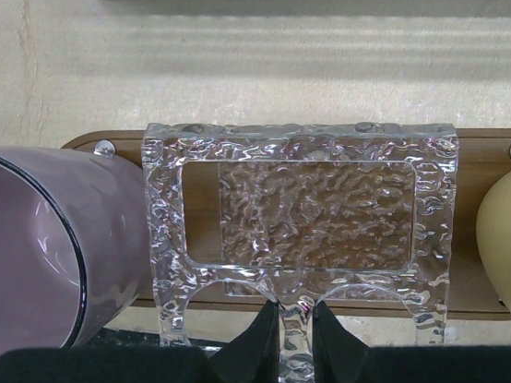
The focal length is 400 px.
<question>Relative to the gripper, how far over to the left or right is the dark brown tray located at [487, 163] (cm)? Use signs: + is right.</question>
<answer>9.5</answer>
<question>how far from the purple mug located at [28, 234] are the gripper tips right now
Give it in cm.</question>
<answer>16.0</answer>
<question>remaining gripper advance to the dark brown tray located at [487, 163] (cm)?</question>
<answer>7.7</answer>
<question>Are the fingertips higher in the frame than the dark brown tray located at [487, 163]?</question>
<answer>no</answer>
